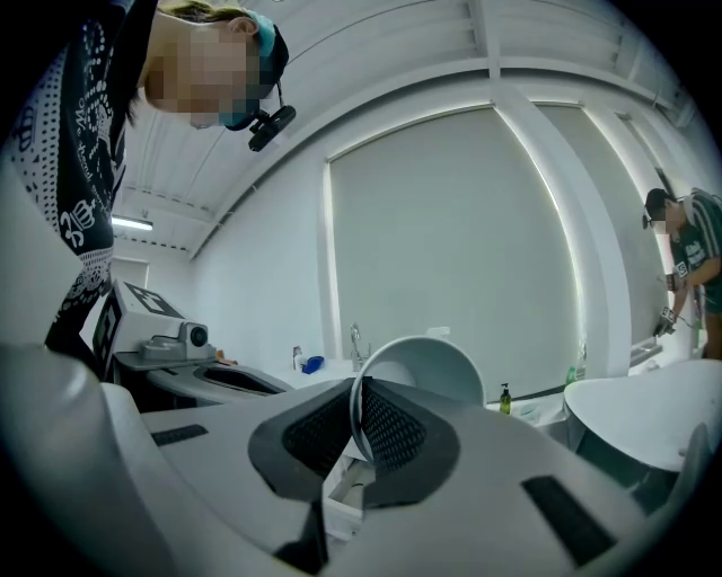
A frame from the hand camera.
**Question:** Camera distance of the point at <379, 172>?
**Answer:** The point at <379, 172> sits 116.5 cm from the camera.

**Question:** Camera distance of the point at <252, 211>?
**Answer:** The point at <252, 211> sits 171.3 cm from the camera.

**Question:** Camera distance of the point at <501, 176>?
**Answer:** The point at <501, 176> sits 77.2 cm from the camera.

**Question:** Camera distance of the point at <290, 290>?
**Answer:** The point at <290, 290> sits 122.1 cm from the camera.

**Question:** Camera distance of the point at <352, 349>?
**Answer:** The point at <352, 349> sits 85.5 cm from the camera.

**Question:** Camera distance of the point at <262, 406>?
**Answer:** The point at <262, 406> sits 6.3 cm from the camera.

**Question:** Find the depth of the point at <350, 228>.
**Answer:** The picture puts the point at <350, 228> at a depth of 123.8 cm.

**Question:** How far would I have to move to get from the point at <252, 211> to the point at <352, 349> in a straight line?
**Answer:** A string stretched from the point at <252, 211> to the point at <352, 349> would measure 199.3 cm.

